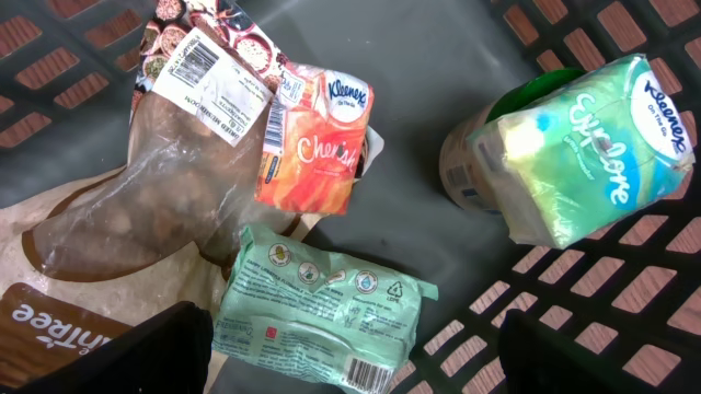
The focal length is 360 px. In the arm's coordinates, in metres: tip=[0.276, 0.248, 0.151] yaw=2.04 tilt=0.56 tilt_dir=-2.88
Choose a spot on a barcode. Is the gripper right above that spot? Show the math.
Barcode: pixel (200, 59)
Spot straight below the gripper: (325, 274)
Offset right in the picture ≈ -0.063 m
Offset up in the picture ≈ 0.106 m
Picture right, in the arm's axes = (cos(yaw), sin(yaw)) = (cos(2.04), sin(2.04)) = (-0.452, 0.892)
Picture up, in the arm's axes = (-sin(yaw), cos(yaw)) = (-0.892, -0.452)
Move = offset right × picture right + offset up × picture up = -0.063 × (-0.452, 0.892) + 0.106 × (-0.892, -0.452) = (-0.066, -0.104) m
New position = tip + move = (0.276, 0.248) + (-0.066, -0.104) = (0.210, 0.144) m
Length of the move = √((-0.066)² + (-0.104)²) = 0.123 m
Lined up (within 0.02 m)? 0.123 ≥ 0.02, so no
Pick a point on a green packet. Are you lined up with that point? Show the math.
Green packet: pixel (318, 319)
Spot straight below the gripper: (325, 274)
Offset right in the picture ≈ -0.004 m
Offset up in the picture ≈ -0.024 m
Picture right, in the arm's axes = (cos(yaw), sin(yaw)) = (cos(2.04), sin(2.04)) = (-0.452, 0.892)
Picture up, in the arm's axes = (-sin(yaw), cos(yaw)) = (-0.892, -0.452)
Move = offset right × picture right + offset up × picture up = -0.004 × (-0.452, 0.892) + (-0.024) × (-0.892, -0.452) = (0.023, 0.007) m
New position = tip + move = (0.276, 0.248) + (0.023, 0.007) = (0.299, 0.255) m
Length of the move = √(0.023² + 0.007²) = 0.024 m
Lined up (within 0.02 m)? 0.024 ≥ 0.02, so no
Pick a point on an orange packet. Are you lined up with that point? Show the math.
Orange packet: pixel (322, 102)
Spot straight below the gripper: (325, 274)
Offset right in the picture ≈ -0.005 m
Offset up in the picture ≈ 0.088 m
Picture right, in the arm's axes = (cos(yaw), sin(yaw)) = (cos(2.04), sin(2.04)) = (-0.452, 0.892)
Picture up, in the arm's axes = (-sin(yaw), cos(yaw)) = (-0.892, -0.452)
Move = offset right × picture right + offset up × picture up = -0.005 × (-0.452, 0.892) + 0.088 × (-0.892, -0.452) = (-0.076, -0.044) m
New position = tip + move = (0.276, 0.248) + (-0.076, -0.044) = (0.200, 0.204) m
Length of the move = √((-0.076)² + (-0.044)²) = 0.088 m
Lined up (within 0.02 m)? 0.088 ≥ 0.02, so no
